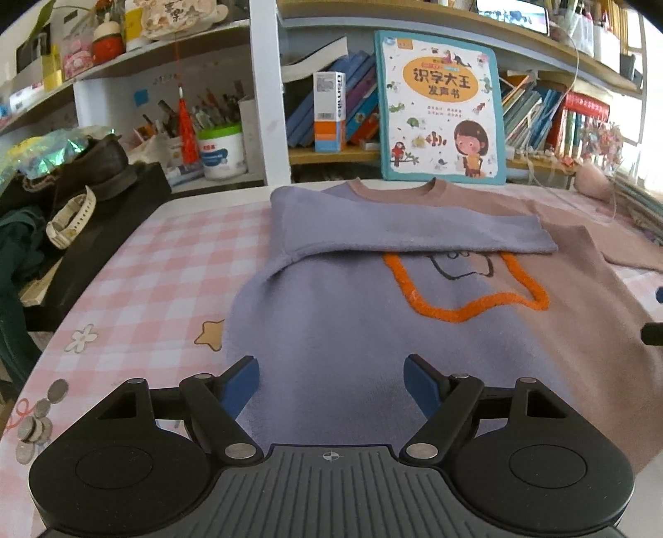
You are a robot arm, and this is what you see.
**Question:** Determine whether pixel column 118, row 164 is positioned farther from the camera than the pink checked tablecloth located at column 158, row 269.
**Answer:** Yes

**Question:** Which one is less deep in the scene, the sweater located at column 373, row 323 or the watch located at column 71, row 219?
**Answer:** Comparing the sweater located at column 373, row 323 with the watch located at column 71, row 219, the nearer to the camera is the sweater.

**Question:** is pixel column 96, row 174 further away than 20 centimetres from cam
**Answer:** Yes

